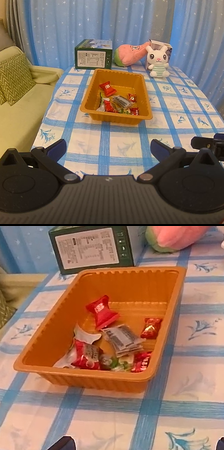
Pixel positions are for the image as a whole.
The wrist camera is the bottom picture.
Input: Farther one, the spot at x=33, y=440 or the spot at x=52, y=327?
Output: The spot at x=52, y=327.
Input: Farther one, the spot at x=114, y=264 or the spot at x=177, y=399?
Output: The spot at x=114, y=264.
Input: Farther one, the spot at x=20, y=361 or the spot at x=217, y=280?
Output: The spot at x=217, y=280.
Input: Estimate, in the real 3D scene, the distance from the spot at x=52, y=327 to the spot at x=217, y=280.
Output: 34.4cm.
Input: What distance is the spot at x=46, y=397 from the camera at?
Output: 44.9cm.
Input: How far does the spot at x=33, y=440 sit from the spot at x=20, y=361?
Output: 11.7cm.
Input: What is the Euclidean distance between the spot at x=46, y=397 and the spot at x=114, y=264?
Output: 39.9cm.
